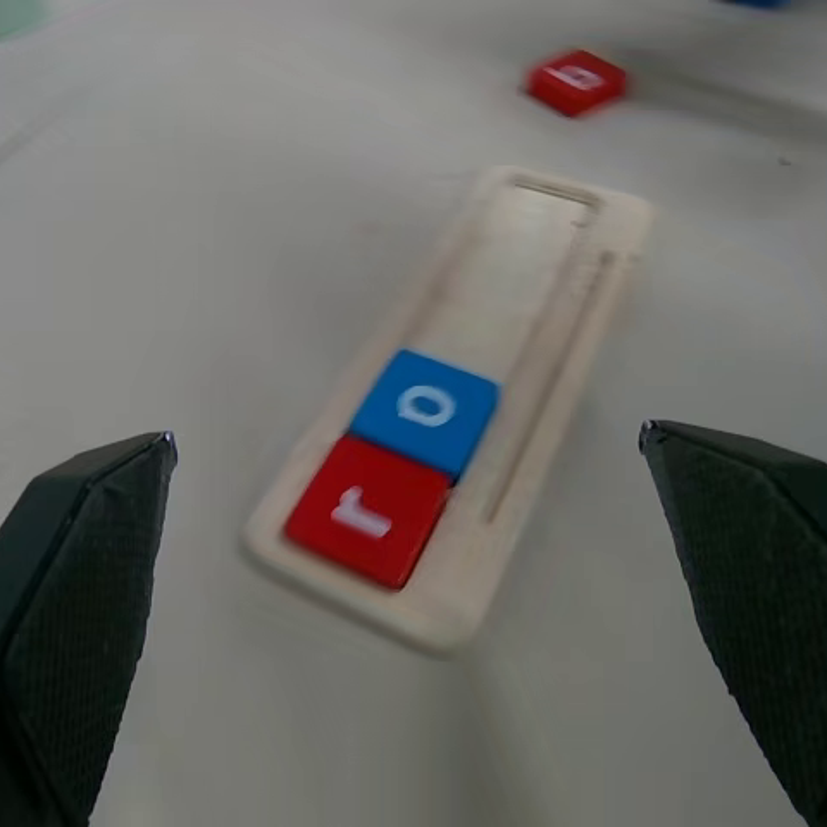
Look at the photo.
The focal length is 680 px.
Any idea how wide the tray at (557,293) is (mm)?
66 mm
